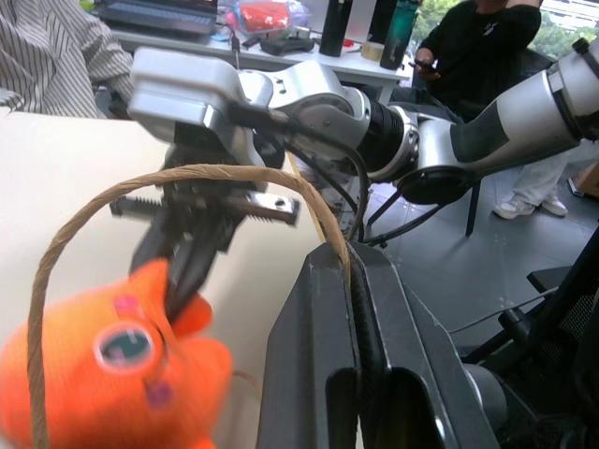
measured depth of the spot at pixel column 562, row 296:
52.8 centimeters
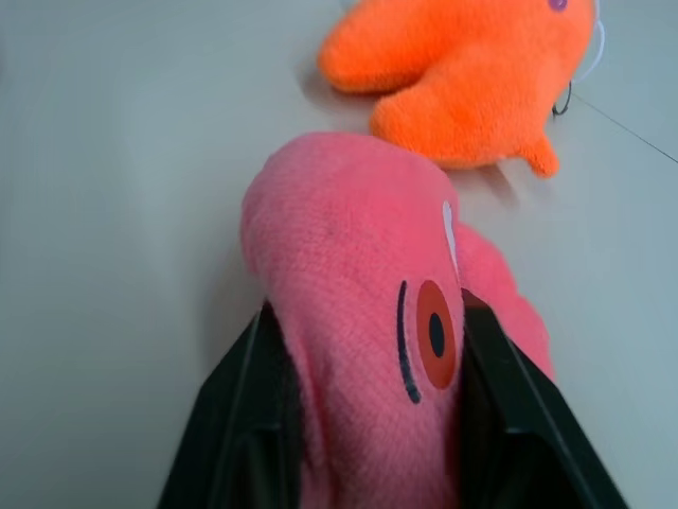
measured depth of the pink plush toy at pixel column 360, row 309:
6.1 centimeters
